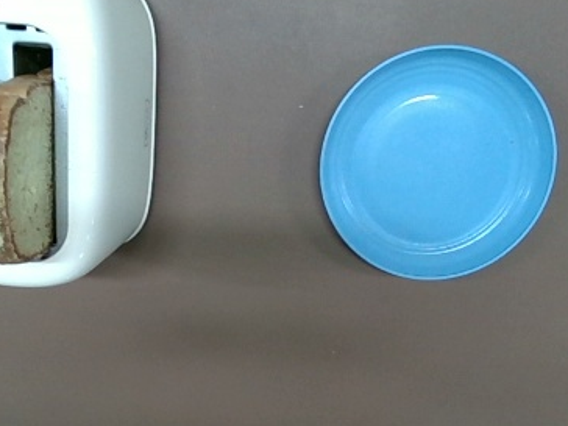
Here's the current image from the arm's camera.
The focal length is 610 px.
Query: Tell me the distance from the camera to the spot at (144, 284). Report lengths in cm.
Result: 57.0 centimeters
Query: How far from the camera would you say the spot at (539, 64) is in cm?
Result: 53.3 centimeters
Query: How far is the spot at (78, 298) located from the spot at (203, 133) in cm?
Result: 20.2 centimeters
Query: how far away is the spot at (22, 379) from the camera in this shot
Report lengths in cm.
Result: 58.9 centimeters
Query: From the camera, how far is the spot at (397, 125) in cm?
Result: 53.6 centimeters
